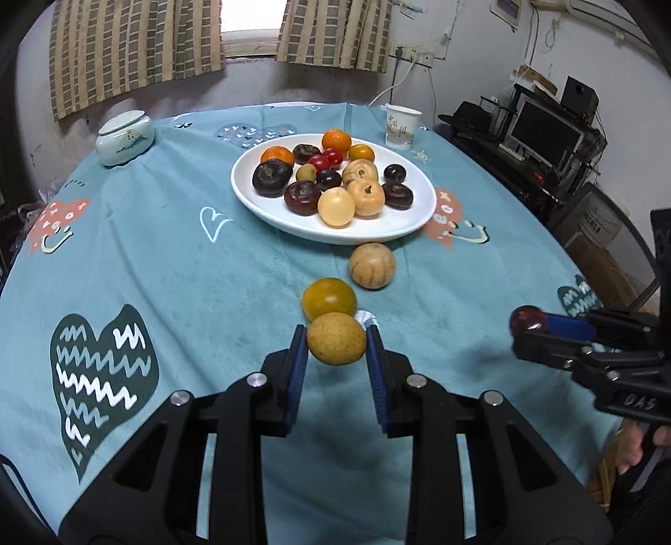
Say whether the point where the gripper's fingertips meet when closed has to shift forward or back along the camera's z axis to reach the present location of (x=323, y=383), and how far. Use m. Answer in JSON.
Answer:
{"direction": "forward", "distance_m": 0.036}

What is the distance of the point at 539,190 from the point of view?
0.735 meters

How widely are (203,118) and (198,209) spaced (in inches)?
14.95

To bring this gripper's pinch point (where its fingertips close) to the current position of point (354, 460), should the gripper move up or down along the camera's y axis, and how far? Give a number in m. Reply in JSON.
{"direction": "down", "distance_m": 0.090}

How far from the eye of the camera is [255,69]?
807mm

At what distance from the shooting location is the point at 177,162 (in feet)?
1.113

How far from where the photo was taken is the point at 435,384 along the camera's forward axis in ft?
0.245

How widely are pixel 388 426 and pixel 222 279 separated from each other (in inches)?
7.48

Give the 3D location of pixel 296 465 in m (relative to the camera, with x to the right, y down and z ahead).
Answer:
(-0.024, 0.124, 0.123)

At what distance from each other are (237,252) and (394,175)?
23.5cm

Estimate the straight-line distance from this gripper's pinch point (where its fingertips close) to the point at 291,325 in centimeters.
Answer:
7.3

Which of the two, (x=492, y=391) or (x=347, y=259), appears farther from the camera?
(x=347, y=259)

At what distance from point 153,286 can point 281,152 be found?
221mm

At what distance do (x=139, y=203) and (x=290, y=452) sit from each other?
33.5 cm

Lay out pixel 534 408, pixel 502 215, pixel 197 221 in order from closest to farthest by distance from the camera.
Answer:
pixel 534 408 → pixel 197 221 → pixel 502 215

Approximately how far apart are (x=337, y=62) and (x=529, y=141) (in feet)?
3.655

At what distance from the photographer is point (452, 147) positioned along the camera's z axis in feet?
1.655

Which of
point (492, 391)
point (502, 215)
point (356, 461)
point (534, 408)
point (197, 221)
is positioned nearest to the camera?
point (492, 391)

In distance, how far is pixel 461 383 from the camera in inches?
6.83

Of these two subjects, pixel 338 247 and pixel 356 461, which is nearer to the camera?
pixel 356 461

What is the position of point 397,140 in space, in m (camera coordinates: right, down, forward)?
(0.122, -0.245, 0.452)

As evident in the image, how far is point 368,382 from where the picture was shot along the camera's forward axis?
171mm

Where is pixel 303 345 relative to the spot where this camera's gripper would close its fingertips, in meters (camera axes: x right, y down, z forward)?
(-0.013, 0.000, -0.023)

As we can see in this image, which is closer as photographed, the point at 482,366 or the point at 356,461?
the point at 356,461

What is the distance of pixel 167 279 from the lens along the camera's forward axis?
0.201 meters

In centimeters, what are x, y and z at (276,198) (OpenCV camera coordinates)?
(-6.9, -7.9, 28.9)

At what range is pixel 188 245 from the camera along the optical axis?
9.10 inches
